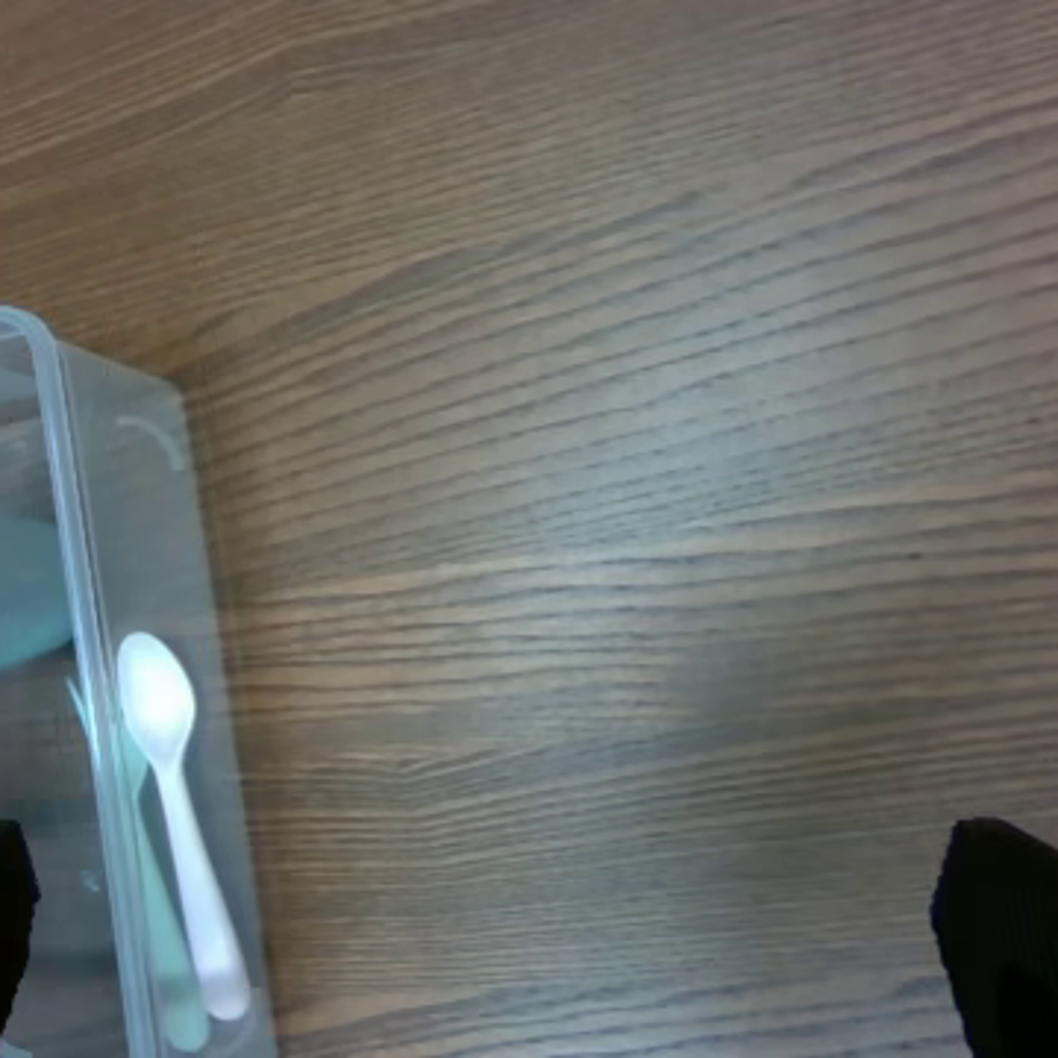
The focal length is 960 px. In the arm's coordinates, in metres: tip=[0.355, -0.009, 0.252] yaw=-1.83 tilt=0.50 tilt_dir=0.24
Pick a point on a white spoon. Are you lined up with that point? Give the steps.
White spoon: pixel (157, 686)
Where the gripper would land: (657, 629)
Gap right in the picture ~ -0.198 m
Gap up in the picture ~ -0.029 m
Picture right, in the arm's axes = (cos(yaw), sin(yaw)) = (cos(-1.83), sin(-1.83)) = (-0.256, -0.967)
Picture up, in the arm's axes = (-sin(yaw), cos(yaw)) = (0.967, -0.256)
Move = gap right * picture right + gap up * picture up = -0.198 * (-0.256, -0.967) + (-0.029) * (0.967, -0.256) = (0.023, 0.199) m
New position = tip + move = (0.355, -0.009) + (0.023, 0.199) = (0.378, 0.190) m
Distance to move = sqrt(0.023**2 + 0.199**2) = 0.200 m
Lined up (within 0.02 m)? 0.200 >= 0.02, so no
